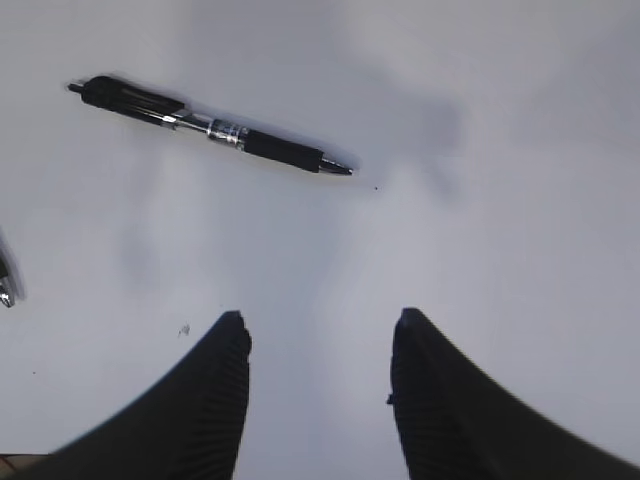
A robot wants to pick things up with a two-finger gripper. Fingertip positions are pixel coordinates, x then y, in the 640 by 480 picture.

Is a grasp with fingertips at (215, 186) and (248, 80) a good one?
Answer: Yes

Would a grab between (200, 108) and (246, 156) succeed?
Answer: No

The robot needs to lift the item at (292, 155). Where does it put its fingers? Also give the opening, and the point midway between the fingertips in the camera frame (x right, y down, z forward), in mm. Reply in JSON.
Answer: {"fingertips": [[219, 164], [228, 99]], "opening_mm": 33, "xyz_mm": [-49, -45, 247]}

